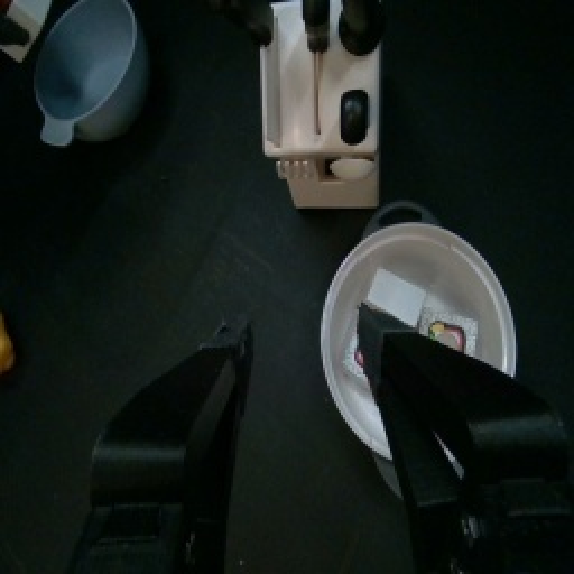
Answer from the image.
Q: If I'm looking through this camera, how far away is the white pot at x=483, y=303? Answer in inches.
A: 9 in
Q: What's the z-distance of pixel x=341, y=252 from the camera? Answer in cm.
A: 29 cm
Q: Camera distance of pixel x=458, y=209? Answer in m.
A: 0.28 m
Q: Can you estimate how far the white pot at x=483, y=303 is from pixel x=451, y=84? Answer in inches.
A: 7 in
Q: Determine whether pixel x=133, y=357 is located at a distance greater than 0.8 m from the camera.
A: No
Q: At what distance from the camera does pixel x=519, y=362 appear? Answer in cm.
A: 24 cm
